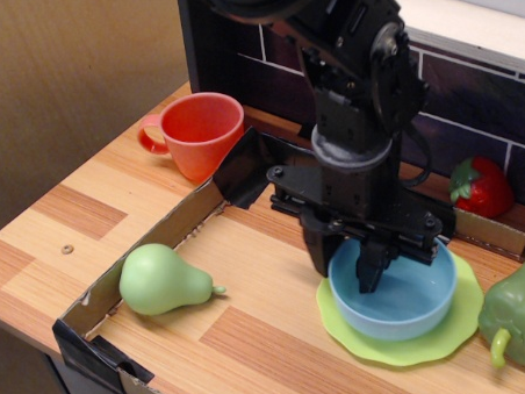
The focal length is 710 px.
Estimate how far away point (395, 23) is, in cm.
29.8
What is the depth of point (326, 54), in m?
0.270
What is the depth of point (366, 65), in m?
0.297
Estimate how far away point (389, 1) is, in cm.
28.8
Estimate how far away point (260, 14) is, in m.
0.230
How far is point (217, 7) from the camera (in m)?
0.234
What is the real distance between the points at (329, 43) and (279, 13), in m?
0.040
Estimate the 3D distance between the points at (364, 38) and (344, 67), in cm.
1.4
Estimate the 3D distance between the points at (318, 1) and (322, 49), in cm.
1.7
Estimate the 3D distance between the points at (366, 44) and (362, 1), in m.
0.020
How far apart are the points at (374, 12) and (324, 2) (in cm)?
2.7
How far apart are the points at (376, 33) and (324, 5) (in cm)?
3.3
